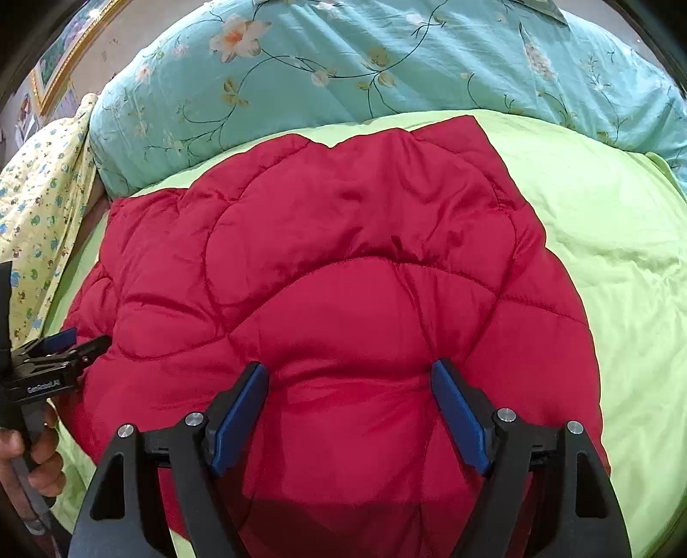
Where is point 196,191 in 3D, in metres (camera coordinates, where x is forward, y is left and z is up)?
(0.188, 0.130, 0.088)

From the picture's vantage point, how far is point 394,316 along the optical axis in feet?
0.357

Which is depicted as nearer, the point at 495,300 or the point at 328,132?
the point at 495,300

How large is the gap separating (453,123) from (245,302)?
0.190 metres

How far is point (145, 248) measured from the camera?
0.163 meters

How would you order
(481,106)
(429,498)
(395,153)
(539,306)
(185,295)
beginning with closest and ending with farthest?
(429,498), (539,306), (185,295), (395,153), (481,106)

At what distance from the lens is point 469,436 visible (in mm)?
67

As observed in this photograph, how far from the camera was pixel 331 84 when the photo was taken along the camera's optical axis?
1.107 feet

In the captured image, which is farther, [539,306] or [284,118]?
[284,118]

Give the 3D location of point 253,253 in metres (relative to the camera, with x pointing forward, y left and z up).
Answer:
(0.126, 0.047, 0.020)

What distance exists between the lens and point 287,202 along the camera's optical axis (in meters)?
0.138

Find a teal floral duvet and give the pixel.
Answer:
[365,64]

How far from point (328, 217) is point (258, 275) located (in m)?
0.045

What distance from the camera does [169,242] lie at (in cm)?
15.0

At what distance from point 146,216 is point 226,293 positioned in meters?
0.193

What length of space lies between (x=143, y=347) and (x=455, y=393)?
150 mm

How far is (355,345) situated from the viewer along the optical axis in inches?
4.14

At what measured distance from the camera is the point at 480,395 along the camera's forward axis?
7.8 centimetres
